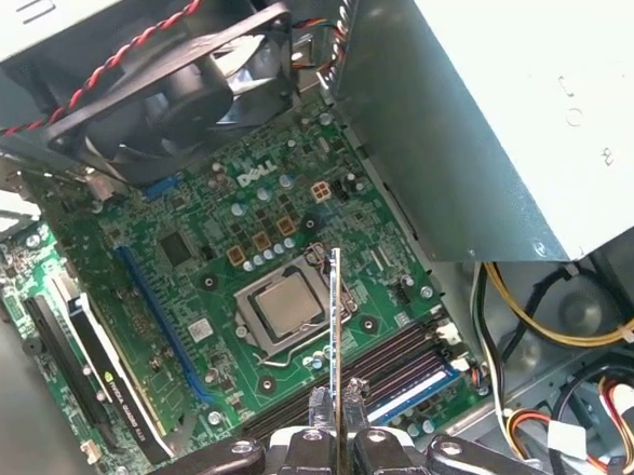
### How far is the CPU socket at column 286, row 308 from where the picture was taken?
27.1 centimeters

### Which lies at the greater depth: the black fan at column 183, row 83 or the surface at column 264, row 70?
the surface at column 264, row 70

### Is the surface at column 437, row 260 more than 50 centimeters from where the picture was taken? Answer yes or no.
no

### The surface at column 186, row 24: less than 9.6 centimeters from camera? Answer yes or no.
no

### Tell me how far into the scene the surface at column 136, row 471 sits, measured from the camera.
26.4 centimeters

### Checking: how far is the black fan at column 183, row 83 from the CPU socket at column 286, row 308?
15.3 centimeters

### please estimate depth for the surface at column 610, row 199
14.3 centimeters

